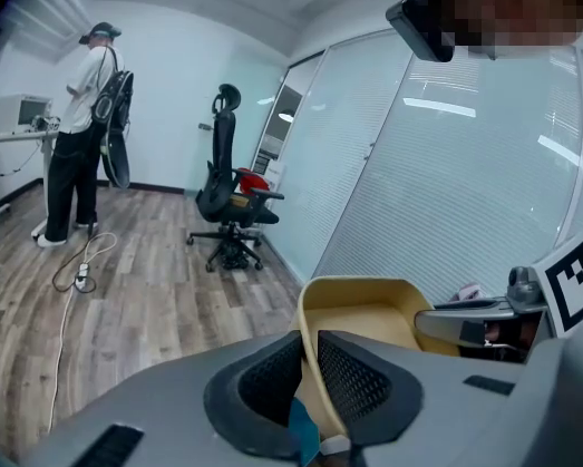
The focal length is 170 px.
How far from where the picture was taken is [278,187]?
1.791 metres

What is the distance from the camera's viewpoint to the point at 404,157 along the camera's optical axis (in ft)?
2.546

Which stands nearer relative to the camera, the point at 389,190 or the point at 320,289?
the point at 320,289

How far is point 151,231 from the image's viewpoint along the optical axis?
51.66 inches

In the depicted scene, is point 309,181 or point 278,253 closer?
point 309,181

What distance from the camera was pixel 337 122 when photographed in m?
1.195

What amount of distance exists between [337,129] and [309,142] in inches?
12.72

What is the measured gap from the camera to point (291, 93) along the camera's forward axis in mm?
2254

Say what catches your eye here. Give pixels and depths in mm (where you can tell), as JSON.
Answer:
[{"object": "cable", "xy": [78, 278]}, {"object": "black office chair", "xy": [230, 204]}, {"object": "standing person", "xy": [78, 130]}, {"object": "container", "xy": [368, 309], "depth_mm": 153}]

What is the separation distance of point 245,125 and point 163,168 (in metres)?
1.319

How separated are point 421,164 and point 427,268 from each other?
1.748 ft

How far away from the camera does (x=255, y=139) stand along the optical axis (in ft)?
8.041

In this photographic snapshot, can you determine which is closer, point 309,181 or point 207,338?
point 207,338

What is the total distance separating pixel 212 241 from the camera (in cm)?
152.7

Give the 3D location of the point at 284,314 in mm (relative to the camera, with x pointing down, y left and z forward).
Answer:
(524, 50, 1014)

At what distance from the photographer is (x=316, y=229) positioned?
1289 mm

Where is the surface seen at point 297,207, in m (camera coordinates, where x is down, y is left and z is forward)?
(-0.230, -0.048, 1.498)

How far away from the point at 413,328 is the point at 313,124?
1705 millimetres
